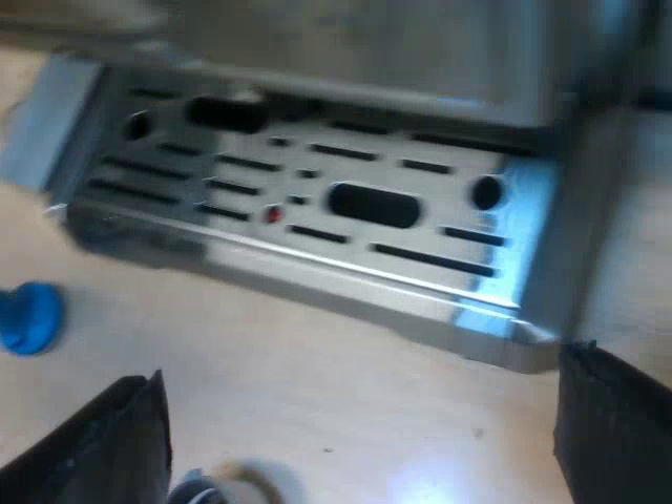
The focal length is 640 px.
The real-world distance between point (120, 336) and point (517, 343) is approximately 26 cm.
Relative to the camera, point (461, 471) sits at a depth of 34 cm.
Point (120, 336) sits 43 cm from the camera.
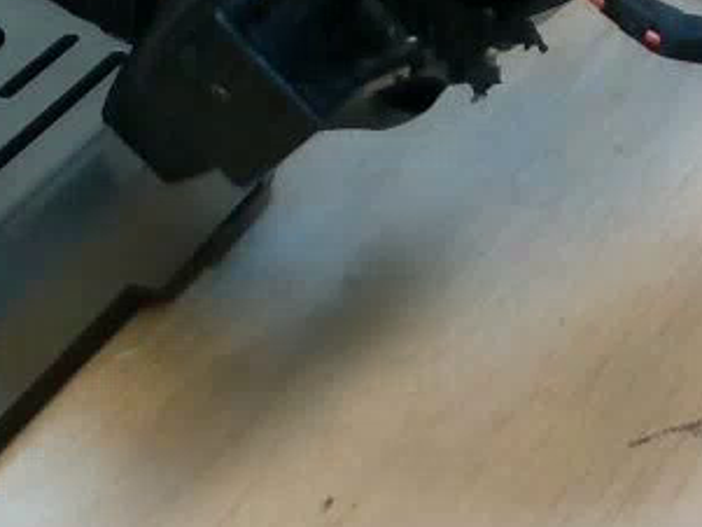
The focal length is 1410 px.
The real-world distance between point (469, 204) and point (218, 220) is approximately 9 cm.
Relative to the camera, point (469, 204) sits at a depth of 46 cm.
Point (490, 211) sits 46 cm from the camera.
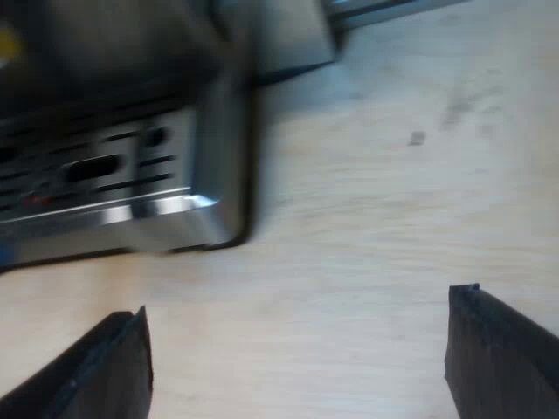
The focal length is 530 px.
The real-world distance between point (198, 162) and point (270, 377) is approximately 16 cm.
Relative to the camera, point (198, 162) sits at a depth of 38 cm.
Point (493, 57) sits 41 cm from the camera.
